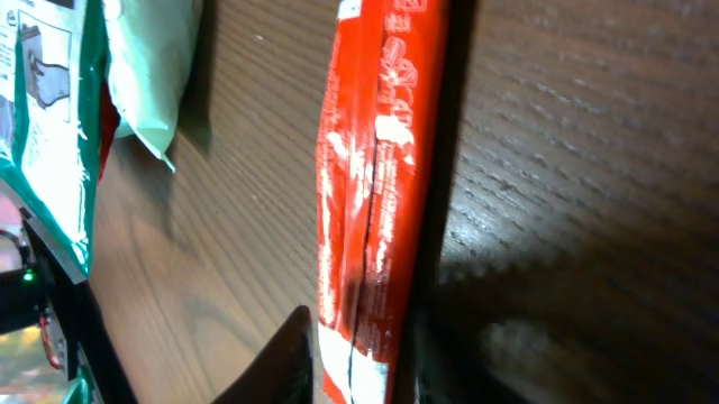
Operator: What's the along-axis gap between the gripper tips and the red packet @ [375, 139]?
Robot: 0.4 in
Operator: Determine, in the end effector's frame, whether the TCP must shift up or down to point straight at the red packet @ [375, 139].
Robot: up
